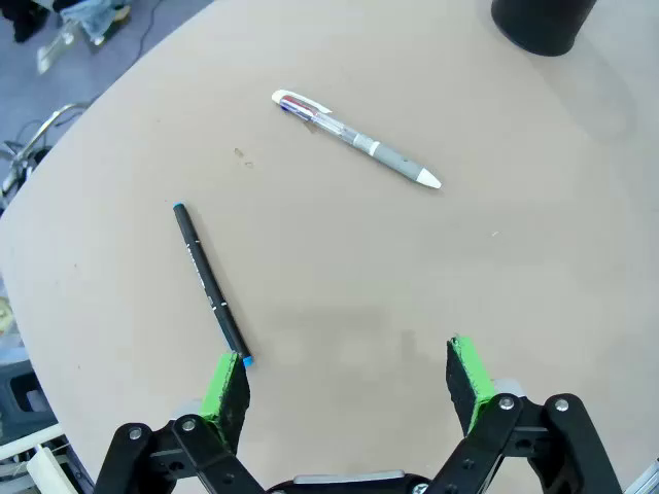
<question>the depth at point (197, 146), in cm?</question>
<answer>I'd estimate 28.3 cm.</answer>
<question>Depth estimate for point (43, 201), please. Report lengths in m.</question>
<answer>That's 0.311 m.</answer>
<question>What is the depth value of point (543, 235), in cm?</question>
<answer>I'd estimate 23.2 cm.</answer>
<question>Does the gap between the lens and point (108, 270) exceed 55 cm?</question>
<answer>no</answer>
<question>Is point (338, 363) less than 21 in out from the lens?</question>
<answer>yes</answer>
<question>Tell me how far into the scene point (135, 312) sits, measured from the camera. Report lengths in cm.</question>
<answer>27.6 cm.</answer>
